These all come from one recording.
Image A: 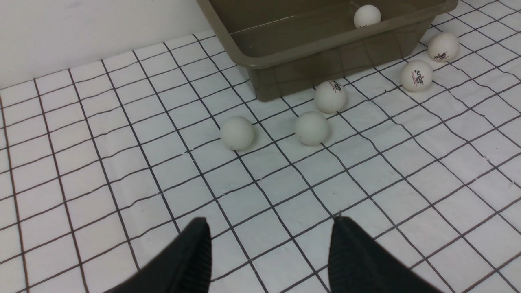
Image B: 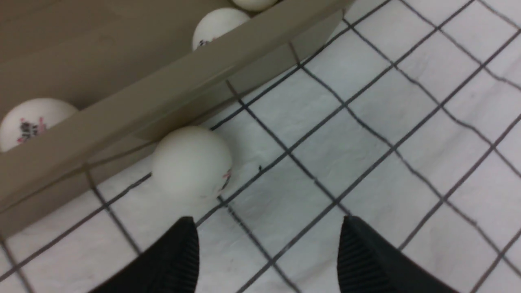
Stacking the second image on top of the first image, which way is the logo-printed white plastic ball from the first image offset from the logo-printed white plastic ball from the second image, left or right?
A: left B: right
B: right

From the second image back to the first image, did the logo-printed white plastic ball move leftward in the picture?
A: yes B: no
B: no

